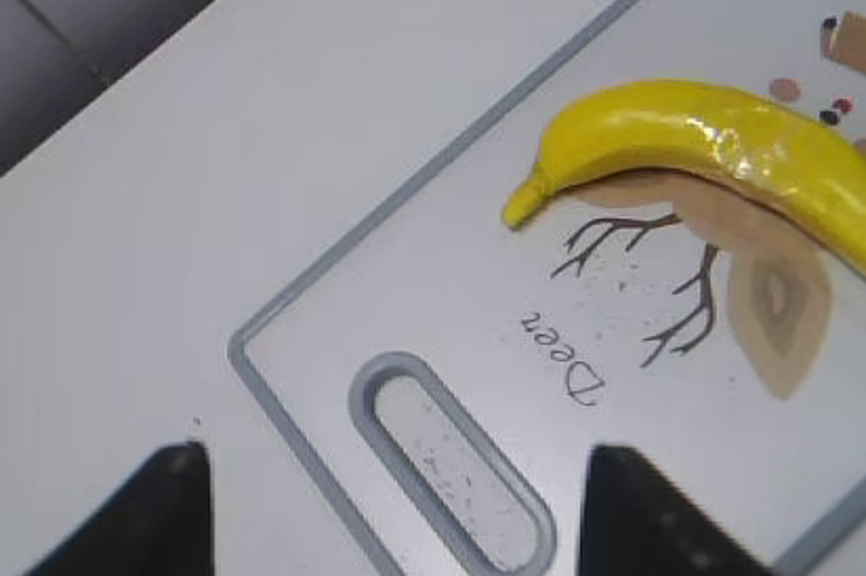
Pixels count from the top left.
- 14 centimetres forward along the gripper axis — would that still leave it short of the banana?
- yep
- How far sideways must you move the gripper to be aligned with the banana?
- 13 centimetres to the right
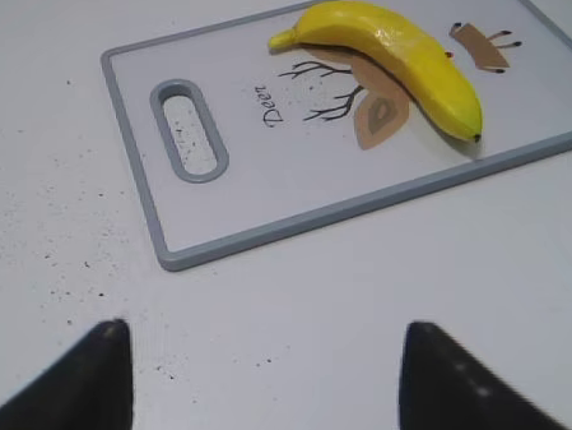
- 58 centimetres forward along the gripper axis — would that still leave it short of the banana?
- nope
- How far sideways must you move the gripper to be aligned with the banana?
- 8 centimetres to the right
